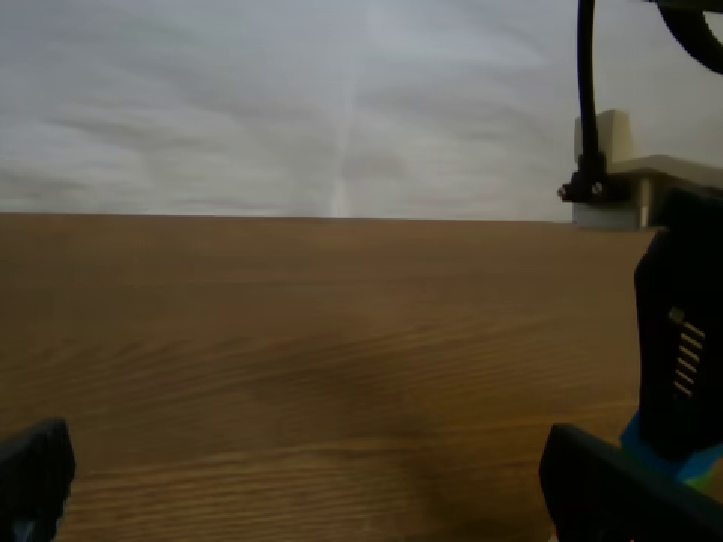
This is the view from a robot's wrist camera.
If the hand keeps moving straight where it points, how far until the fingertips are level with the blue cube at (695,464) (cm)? 8.9 cm.
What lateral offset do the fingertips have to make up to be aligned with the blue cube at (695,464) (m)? 0.164 m right.
